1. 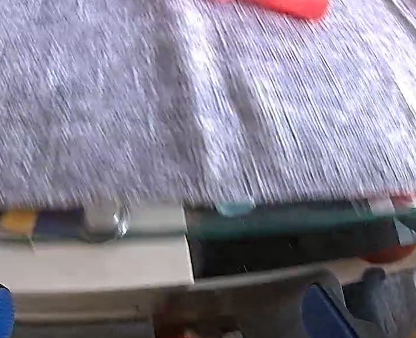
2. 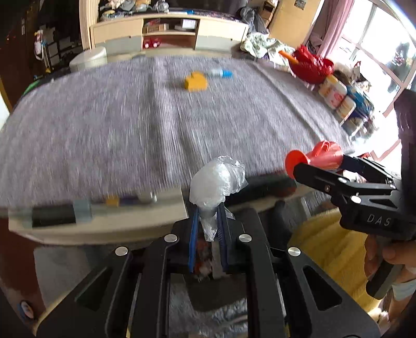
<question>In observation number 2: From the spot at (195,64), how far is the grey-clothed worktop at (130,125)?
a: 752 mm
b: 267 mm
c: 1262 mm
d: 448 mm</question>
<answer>b</answer>
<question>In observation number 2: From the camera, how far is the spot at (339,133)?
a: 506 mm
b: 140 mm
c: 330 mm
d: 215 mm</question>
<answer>c</answer>
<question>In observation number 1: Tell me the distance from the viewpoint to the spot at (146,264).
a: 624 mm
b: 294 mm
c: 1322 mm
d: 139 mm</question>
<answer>b</answer>
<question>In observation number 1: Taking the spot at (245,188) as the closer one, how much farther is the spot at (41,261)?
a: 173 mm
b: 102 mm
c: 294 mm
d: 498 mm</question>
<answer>b</answer>
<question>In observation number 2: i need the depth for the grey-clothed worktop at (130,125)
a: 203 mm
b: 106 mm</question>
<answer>a</answer>
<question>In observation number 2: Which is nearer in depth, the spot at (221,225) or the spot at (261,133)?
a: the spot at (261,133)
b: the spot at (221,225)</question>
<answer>b</answer>
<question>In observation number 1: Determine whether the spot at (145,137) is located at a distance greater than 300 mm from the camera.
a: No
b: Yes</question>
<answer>a</answer>
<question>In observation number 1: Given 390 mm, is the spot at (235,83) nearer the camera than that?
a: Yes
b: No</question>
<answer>a</answer>
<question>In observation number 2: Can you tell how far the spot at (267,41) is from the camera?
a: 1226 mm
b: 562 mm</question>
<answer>a</answer>
